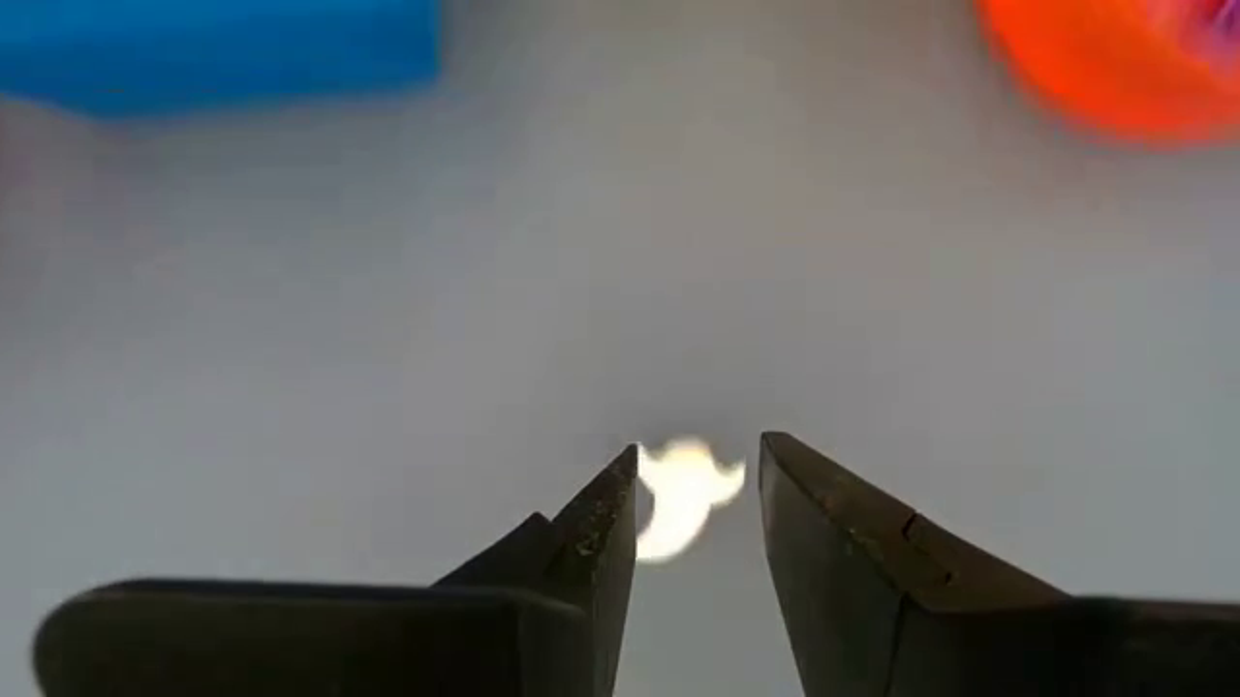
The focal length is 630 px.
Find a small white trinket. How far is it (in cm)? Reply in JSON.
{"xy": [679, 496], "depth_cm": 15.9}
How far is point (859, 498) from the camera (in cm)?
7.8
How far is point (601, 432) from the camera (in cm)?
15.9
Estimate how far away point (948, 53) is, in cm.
17.0
